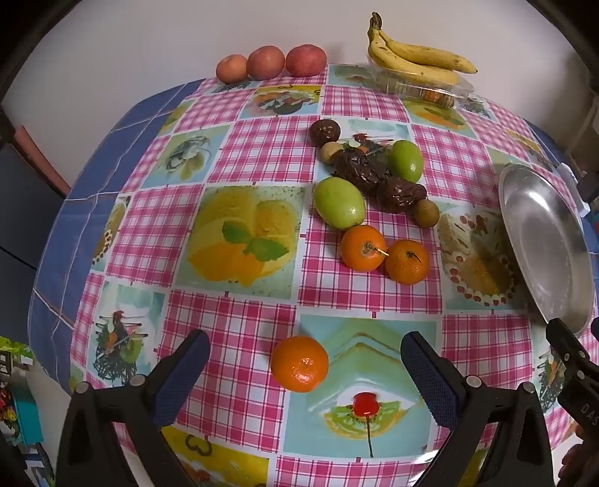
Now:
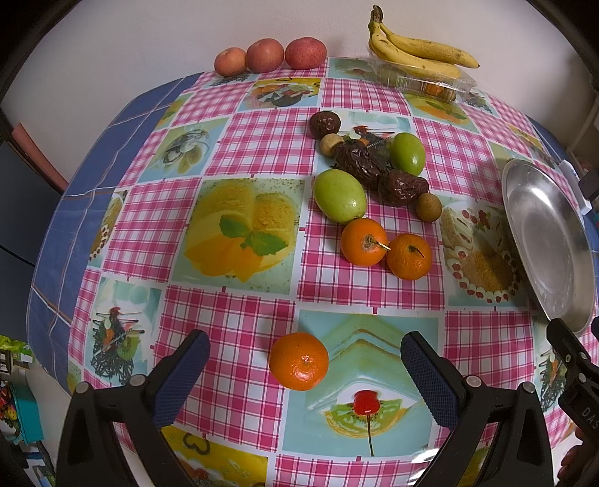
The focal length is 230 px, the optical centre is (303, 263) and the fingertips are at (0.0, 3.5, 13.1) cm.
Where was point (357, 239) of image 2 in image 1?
[356, 245]
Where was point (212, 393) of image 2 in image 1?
[214, 395]
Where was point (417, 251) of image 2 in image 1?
[415, 256]
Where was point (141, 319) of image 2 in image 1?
[144, 323]
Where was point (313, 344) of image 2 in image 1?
[313, 347]
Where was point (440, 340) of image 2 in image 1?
[438, 343]
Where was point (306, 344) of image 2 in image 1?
[306, 347]
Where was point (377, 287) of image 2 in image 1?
[376, 292]
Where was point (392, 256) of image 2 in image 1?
[390, 261]
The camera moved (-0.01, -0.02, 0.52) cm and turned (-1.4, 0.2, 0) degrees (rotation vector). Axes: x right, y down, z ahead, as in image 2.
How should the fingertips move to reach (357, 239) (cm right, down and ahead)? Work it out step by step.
Same point in image 1: (356, 245)
Lens distortion: small
With the camera's turn undone = (356, 245) rotated by (1.4, -0.2, 0) degrees = (355, 239)
Shift in x = 355 - 357 = -2 px, too small to triangulate
Estimated depth ≈ 15.8 cm
Right of the camera = (x - centre x) · depth / focal length = (357 - 303) · 15.8 / 230 = 3.7 cm
Down from the camera = (y - centre y) · depth / focal length = (239 - 263) · 15.8 / 230 = -1.6 cm
Offset = (right, down, depth) - fingertips = (3.7, -1.6, 15.8) - (0.0, 3.5, 13.1) = (3.7, -5.1, 2.7) cm
Between the fingers? no
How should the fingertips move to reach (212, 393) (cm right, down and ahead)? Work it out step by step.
Same point in image 1: (214, 395)
Lens distortion: too large to triangulate
Estimated depth ≈ 15.2 cm
Right of the camera ≈ -7.3 cm
Down from the camera ≈ 10.3 cm
Offset = (right, down, depth) - fingertips = (-7.3, 10.3, 15.2) - (0.0, 3.5, 13.1) = (-7.3, 6.8, 2.1) cm
Between the fingers? no
